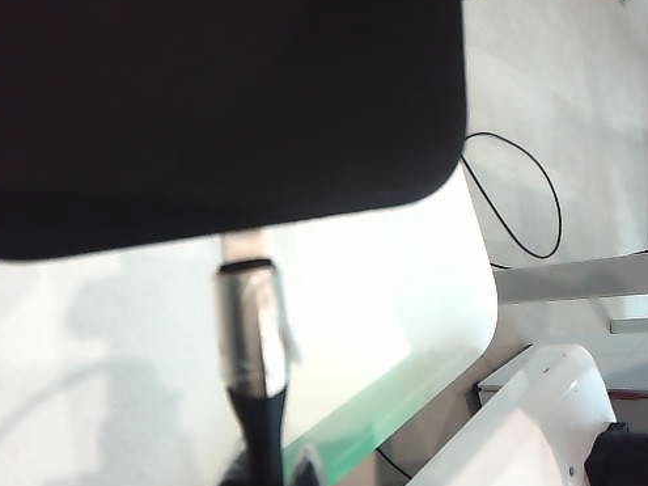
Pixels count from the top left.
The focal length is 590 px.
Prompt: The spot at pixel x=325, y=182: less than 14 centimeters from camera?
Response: Yes

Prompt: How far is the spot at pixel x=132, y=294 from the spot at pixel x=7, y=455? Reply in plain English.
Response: Roughly 7.6 centimeters in a straight line.

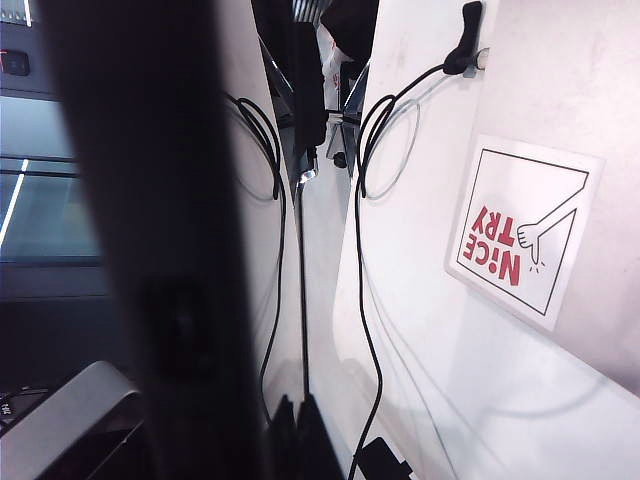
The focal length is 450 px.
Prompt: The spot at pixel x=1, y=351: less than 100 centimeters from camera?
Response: No

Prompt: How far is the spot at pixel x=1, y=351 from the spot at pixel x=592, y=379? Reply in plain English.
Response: Roughly 290.7 centimeters in a straight line.

